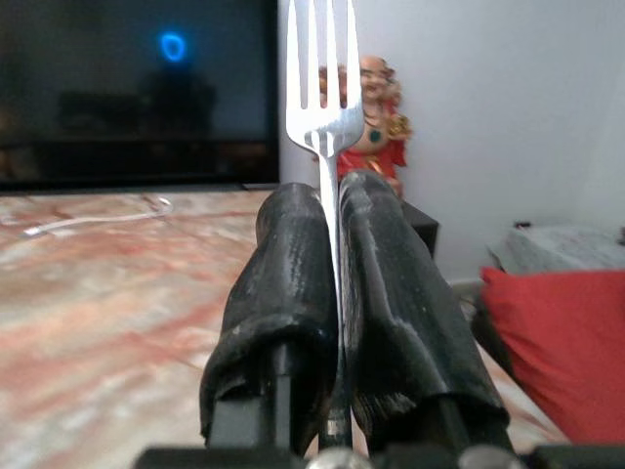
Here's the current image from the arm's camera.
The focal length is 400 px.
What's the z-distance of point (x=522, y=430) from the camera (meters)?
0.292 m.
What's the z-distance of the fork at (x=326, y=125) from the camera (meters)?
0.115 m.
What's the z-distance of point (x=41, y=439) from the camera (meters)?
0.266 m.
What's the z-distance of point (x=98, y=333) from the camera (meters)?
0.372 m.
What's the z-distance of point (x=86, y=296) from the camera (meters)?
0.432 m.
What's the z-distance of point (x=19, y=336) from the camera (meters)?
0.364 m.
